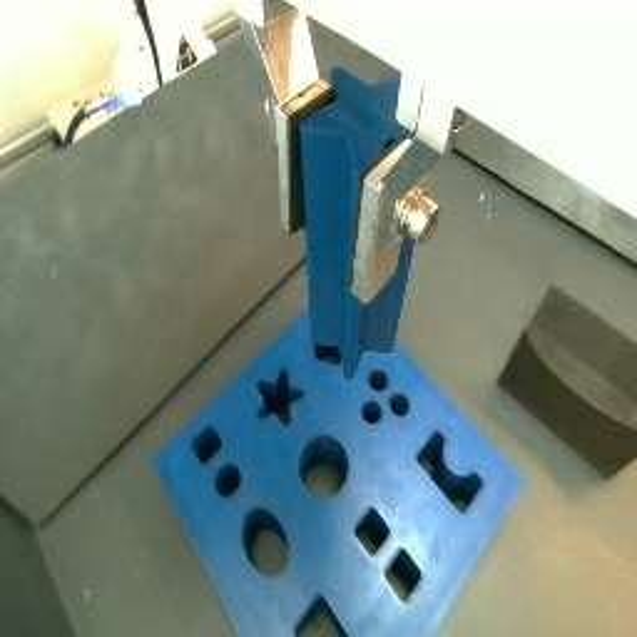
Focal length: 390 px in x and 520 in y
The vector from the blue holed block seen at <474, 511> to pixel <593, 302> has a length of 29.5 cm.
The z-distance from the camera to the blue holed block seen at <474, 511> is 31.7 cm.
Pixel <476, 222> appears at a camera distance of 54.1 cm.
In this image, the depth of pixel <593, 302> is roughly 47.2 cm.
